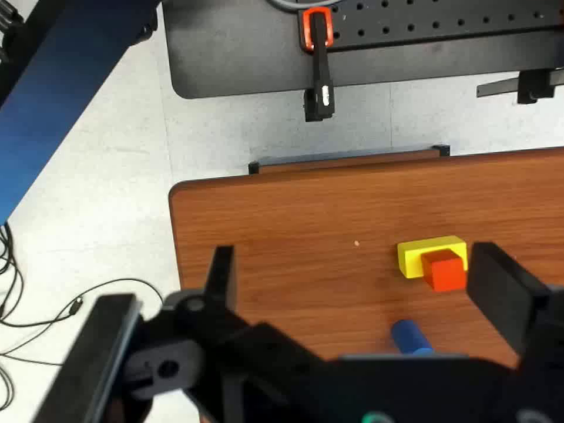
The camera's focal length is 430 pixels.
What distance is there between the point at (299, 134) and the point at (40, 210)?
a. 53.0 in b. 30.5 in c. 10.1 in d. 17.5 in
b

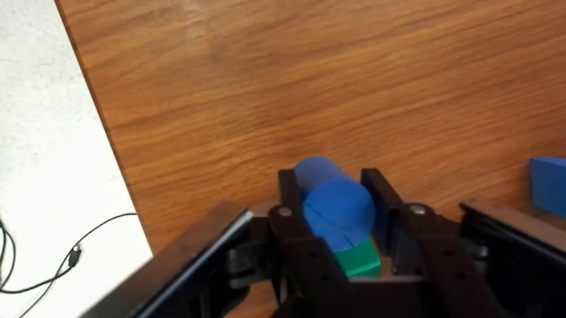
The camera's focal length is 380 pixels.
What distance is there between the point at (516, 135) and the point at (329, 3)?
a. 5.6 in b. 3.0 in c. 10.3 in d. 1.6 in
a

